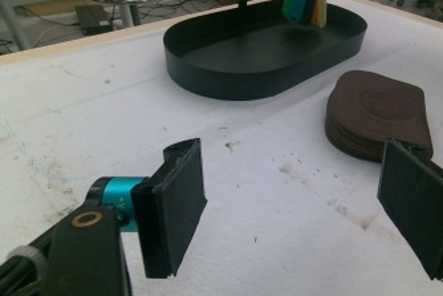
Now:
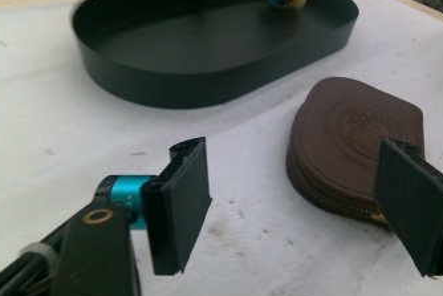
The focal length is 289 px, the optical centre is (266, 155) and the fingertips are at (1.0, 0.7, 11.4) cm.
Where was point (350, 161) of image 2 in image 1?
[373, 121]
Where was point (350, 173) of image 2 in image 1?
[374, 128]
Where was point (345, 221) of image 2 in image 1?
[372, 164]
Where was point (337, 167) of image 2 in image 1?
[364, 125]
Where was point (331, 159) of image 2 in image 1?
[359, 120]
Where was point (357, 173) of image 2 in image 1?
[378, 127]
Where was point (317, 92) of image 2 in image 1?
[342, 81]
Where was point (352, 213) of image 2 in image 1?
[377, 156]
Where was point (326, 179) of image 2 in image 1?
[357, 131]
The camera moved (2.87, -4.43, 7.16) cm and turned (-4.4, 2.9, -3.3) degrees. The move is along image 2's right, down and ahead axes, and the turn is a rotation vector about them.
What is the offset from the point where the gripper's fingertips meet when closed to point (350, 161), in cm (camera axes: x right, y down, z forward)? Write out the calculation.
Match in image 1: (373, 121)
Lens distortion: small
Without the rotation = (373, 121) rotated by (4.4, -2.9, 3.3) degrees = (360, 105)
Parallax in y = 105 - 161 = -56 px
Pixels from centre = 105 - 155 = -50 px
Depth = (focal length × move down - pixels from centre × move ahead) / parallax = (289 × (-4.43) - (-50) × 7.16) / (-56) = (-1280.27 - (-358)) / (-56) = -922.27 / (-56) = 16.5 cm
Right of the camera = (x - centre x) × depth / focal length = (350 - 266) × 16.5 / 289 = 4.8 cm
Down from the camera = (y - centre y) × depth / focal length = (161 - 155) × 16.5 / 289 = 0.3 cm
From the fingertips = (right, down, depth) - fingertips = (4.8, 0.3, 16.5) - (1.0, 0.7, 11.4) = (3.8, -0.4, 5.1) cm
Between the fingers? no
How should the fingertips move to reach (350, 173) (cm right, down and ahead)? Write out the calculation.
Match in image 1: (374, 128)
Lens distortion: small
Without the rotation = (374, 128) rotated by (4.4, -2.9, 3.3) degrees = (361, 112)
Parallax in y = 112 - 173 = -61 px
Pixels from centre = 112 - 155 = -43 px
Depth = (focal length × move down - pixels from centre × move ahead) / parallax = (289 × (-4.43) - (-43) × 7.16) / (-61) = (-1280.27 - (-307.88)) / (-61) = -972.39 / (-61) = 15.9 cm
Right of the camera = (x - centre x) × depth / focal length = (350 - 266) × 15.9 / 289 = 4.6 cm
Down from the camera = (y - centre y) × depth / focal length = (173 - 155) × 15.9 / 289 = 1.0 cm
From the fingertips = (right, down, depth) - fingertips = (4.6, 1.0, 15.9) - (1.0, 0.7, 11.4) = (3.6, 0.3, 4.5) cm
Between the fingers? no
